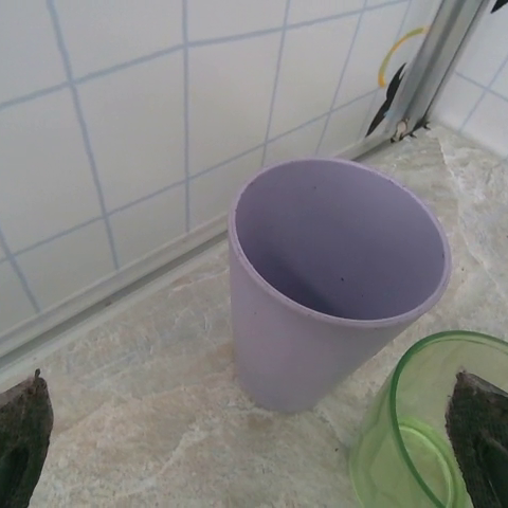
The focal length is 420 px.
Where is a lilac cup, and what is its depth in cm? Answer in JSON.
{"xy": [331, 275], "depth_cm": 23.5}
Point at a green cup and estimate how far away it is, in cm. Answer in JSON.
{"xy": [437, 434], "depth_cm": 24.1}
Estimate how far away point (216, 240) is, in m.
0.377
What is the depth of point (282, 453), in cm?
22.8
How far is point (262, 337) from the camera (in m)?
0.168
